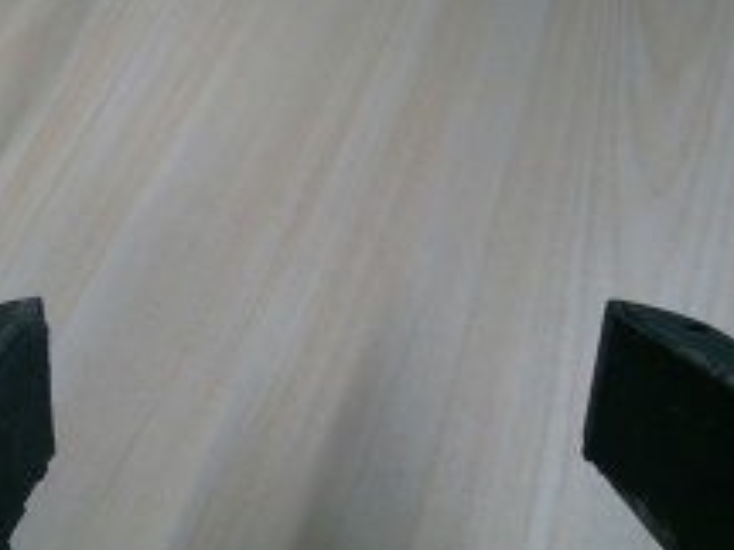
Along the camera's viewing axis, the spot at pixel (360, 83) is 205 mm out.
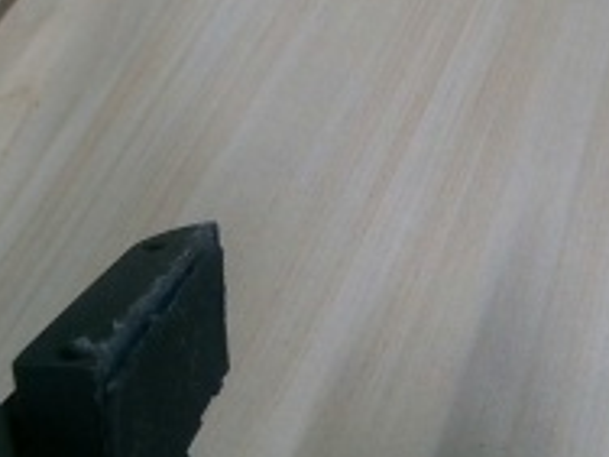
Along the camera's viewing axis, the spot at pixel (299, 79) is 181 mm out.
